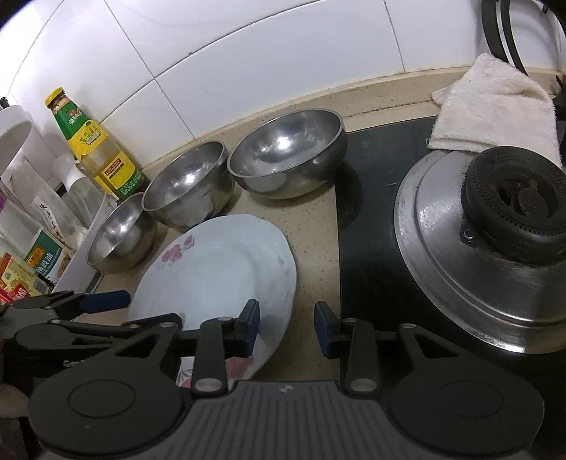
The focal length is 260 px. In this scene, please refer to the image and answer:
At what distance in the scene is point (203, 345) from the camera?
0.076 meters

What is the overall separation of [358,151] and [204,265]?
18.8 cm

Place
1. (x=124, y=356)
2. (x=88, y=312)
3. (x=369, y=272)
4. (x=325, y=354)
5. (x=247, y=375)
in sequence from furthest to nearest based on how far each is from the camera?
(x=88, y=312) → (x=369, y=272) → (x=247, y=375) → (x=325, y=354) → (x=124, y=356)

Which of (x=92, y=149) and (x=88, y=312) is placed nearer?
(x=88, y=312)

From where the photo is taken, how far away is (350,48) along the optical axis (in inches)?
9.99

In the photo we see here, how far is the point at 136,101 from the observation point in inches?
12.49

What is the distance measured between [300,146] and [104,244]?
0.928ft

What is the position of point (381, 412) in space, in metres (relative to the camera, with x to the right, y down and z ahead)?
(0.021, 0.036, 0.046)

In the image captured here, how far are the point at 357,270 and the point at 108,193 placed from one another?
1.327 feet

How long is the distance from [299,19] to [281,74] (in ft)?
0.272

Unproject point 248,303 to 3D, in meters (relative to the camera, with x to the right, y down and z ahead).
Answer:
(-0.019, 0.030, 0.135)

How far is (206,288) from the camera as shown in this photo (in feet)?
0.694

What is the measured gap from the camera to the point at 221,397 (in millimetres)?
52

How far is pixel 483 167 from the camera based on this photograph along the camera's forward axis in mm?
139

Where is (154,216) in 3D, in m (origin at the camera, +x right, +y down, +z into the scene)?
(-0.137, -0.030, 0.249)

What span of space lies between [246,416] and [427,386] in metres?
0.043

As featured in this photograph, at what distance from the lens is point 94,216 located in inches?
13.65

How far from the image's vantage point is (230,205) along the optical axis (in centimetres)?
28.9

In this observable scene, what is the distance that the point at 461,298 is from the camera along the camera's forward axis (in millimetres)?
122

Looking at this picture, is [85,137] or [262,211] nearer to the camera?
[262,211]

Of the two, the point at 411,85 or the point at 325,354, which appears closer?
the point at 325,354

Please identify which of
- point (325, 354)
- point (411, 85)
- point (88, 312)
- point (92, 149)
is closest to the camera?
point (325, 354)

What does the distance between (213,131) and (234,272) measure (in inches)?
10.20
